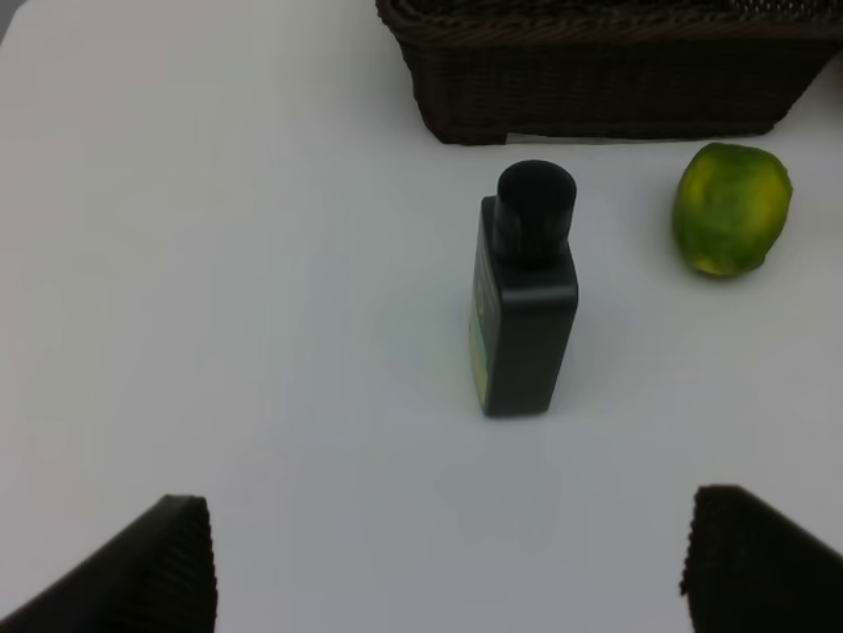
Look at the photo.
Q1. What is the fingertip distance to the green fruit?
A1. Approx. 36.5 cm

Q2. What two moves in the plane normal to the approach direction would put the TCP in line with the dark brown basket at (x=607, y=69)?
A2. Right: 10.4 cm, up: 2.6 cm

Q3. Is the gripper's aim off the dark green pump bottle by no more than 4 cm? True or false?
A3. False

Q4. How far ahead of the fingertips, along the gripper's axis, is the dark brown basket?
A4. Approx. 39.0 cm

